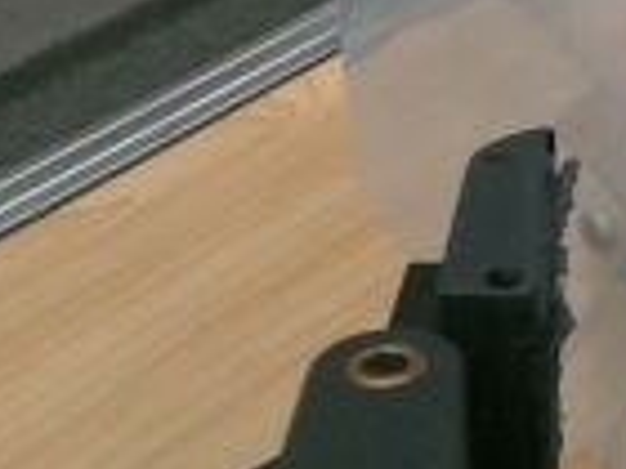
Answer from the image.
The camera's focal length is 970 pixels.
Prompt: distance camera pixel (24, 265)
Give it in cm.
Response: 45.3 cm

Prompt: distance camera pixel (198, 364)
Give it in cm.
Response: 40.0 cm

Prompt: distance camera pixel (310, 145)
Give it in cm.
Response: 45.4 cm

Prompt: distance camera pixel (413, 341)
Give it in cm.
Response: 7.5 cm

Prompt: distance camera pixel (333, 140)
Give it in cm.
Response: 45.2 cm

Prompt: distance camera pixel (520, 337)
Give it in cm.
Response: 7.7 cm

